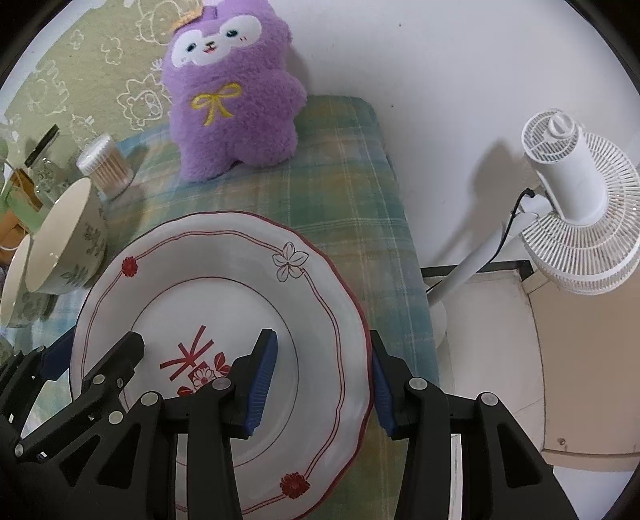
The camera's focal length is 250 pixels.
[request] Pixel 316,111 is how far from the camera?
Options: 25.2 cm | 51.4 cm
[reply] 25.2 cm
[request] If I'm looking through this camera, how far away is pixel 266,175?
Options: 20.8 cm | 35.6 cm
[reply] 20.8 cm
[request] Camera-to-pixel 376,447 range?
Options: 6.5 cm | 20.9 cm | 11.7 cm | 37.3 cm
[reply] 11.7 cm
[request] depth of pixel 304,418
Options: 10.0 cm | 18.6 cm
[reply] 10.0 cm
[request] Give the depth of pixel 478,125 relative to the camera.
Options: 30.1 cm | 46.9 cm | 19.4 cm
[reply] 30.1 cm
[request] For this image, determine the depth of pixel 108,274.
Options: 11.7 cm | 18.3 cm
[reply] 11.7 cm
[request] Give me the depth of pixel 262,265.
Options: 20.4 cm | 31.8 cm | 13.1 cm | 49.5 cm
[reply] 13.1 cm
[request] Work out how far pixel 376,447 is from pixel 304,418.
Options: 3.8 cm | 5.7 cm
[reply] 5.7 cm
